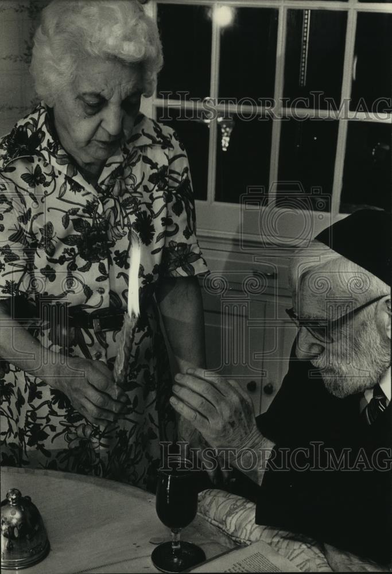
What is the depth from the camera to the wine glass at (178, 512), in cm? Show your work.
Opposite edges: (173, 464), (185, 572)
Real size across the line of sight ~ 22.8 cm
Size in the image = sqrt((185 - 173)**2 + (572 - 464)**2) = 109 px
Focal length ~ 620 px
Depth = focal length * real size / size in the image = 620 * 22.8 / 109 = 129.7 cm
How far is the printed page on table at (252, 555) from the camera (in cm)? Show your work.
Opposite edges: (192, 571), (299, 571)
Real size across the line of sight ~ 22.6 cm
Size in the image = 299 - 192 = 107 px
Depth = focal length * real size / size in the image = 620 * 22.6 / 107 = 131.0 cm
